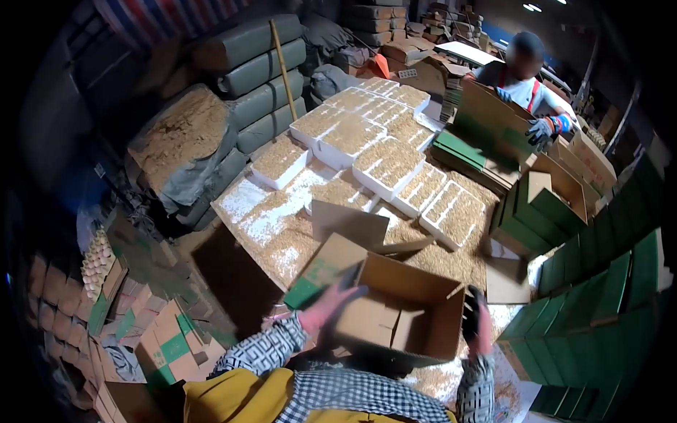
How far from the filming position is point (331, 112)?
988 mm

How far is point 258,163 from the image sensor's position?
919 millimetres

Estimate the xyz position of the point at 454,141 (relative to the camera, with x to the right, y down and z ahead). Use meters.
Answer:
(0.526, -0.322, 0.873)

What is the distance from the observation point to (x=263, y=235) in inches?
32.01

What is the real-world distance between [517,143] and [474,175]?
285mm

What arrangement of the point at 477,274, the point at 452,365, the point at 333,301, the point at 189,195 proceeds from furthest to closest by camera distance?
the point at 189,195
the point at 477,274
the point at 452,365
the point at 333,301

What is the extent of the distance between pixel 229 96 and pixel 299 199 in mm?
1017

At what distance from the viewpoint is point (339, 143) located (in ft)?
2.784

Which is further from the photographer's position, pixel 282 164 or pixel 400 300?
pixel 282 164

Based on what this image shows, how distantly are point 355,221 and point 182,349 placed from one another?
919 millimetres

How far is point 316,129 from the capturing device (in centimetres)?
91.2

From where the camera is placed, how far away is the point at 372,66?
117.43 inches

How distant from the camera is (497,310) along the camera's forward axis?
584 mm

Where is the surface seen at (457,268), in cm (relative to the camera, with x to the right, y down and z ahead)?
(40.9, 19.5, 66.8)

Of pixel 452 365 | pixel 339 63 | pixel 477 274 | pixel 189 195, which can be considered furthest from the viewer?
pixel 339 63

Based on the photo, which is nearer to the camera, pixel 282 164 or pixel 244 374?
pixel 244 374

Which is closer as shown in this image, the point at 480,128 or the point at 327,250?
the point at 327,250

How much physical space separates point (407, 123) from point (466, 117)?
0.986ft

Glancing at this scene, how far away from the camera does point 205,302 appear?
1.037 metres

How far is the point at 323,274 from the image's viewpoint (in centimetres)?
64.6

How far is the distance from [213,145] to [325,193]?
0.867 meters

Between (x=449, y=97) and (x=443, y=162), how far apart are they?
158.4 centimetres

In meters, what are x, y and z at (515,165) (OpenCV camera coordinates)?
(0.852, -0.230, 0.801)
